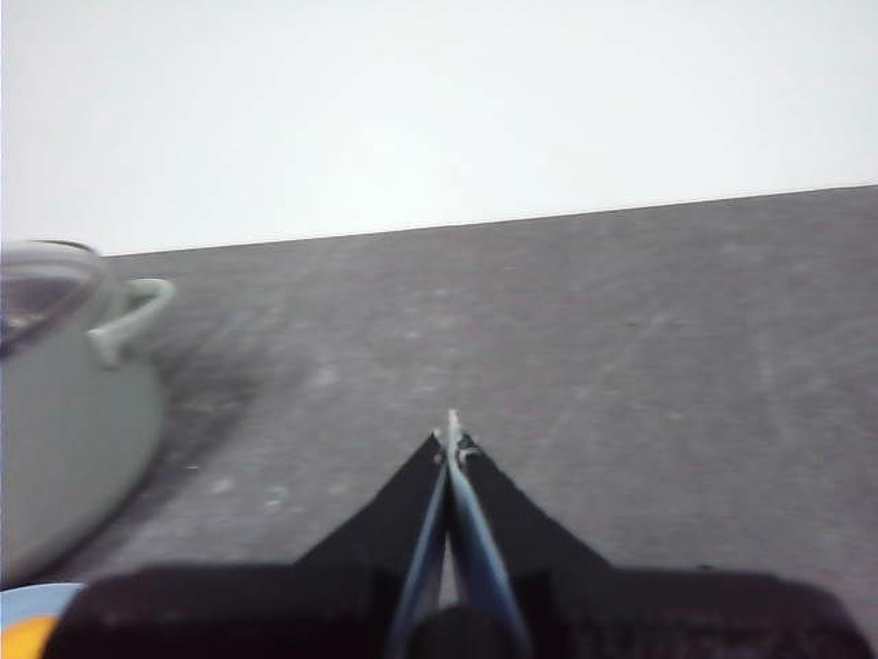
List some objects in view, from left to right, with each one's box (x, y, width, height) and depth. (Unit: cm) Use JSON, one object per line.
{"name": "gray pot", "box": [0, 243, 174, 342], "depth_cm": 33.5}
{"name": "blue plate", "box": [0, 583, 82, 46], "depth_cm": 30.3}

